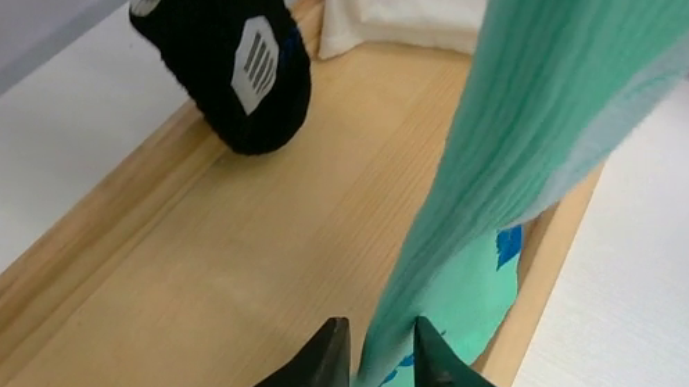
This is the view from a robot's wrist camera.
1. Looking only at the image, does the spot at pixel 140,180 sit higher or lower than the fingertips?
higher
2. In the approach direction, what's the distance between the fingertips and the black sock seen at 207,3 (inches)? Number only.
6.3
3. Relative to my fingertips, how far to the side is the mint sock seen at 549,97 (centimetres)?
right 2.9
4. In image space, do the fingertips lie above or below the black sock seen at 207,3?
below
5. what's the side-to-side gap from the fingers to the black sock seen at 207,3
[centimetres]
left 7.6
